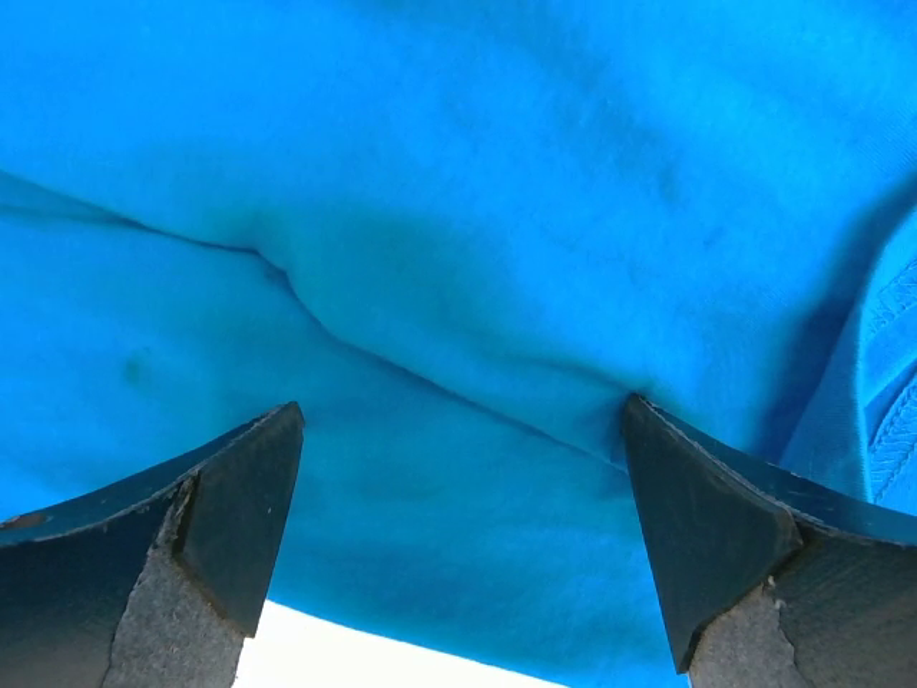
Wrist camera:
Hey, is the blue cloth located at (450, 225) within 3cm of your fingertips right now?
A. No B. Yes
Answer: A
